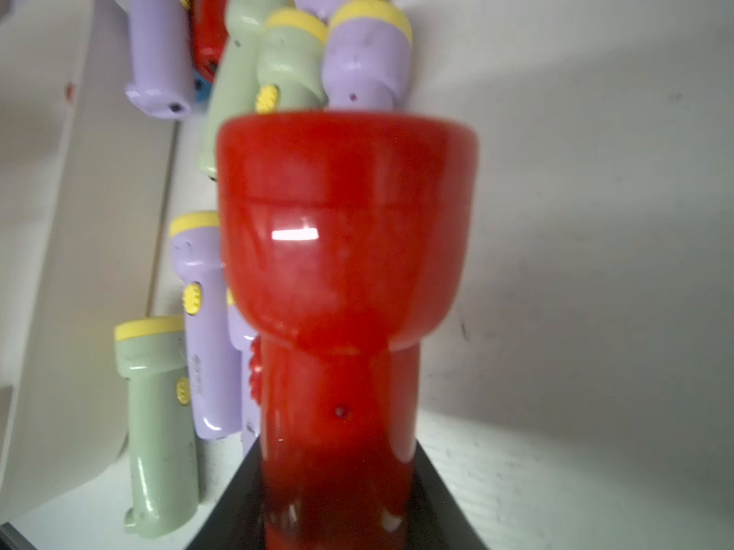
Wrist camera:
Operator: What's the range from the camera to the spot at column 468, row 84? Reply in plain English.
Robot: About 17.0 centimetres.
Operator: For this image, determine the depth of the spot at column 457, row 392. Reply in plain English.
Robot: It's about 15.4 centimetres away.
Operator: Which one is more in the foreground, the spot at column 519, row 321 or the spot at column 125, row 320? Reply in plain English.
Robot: That's the spot at column 519, row 321.
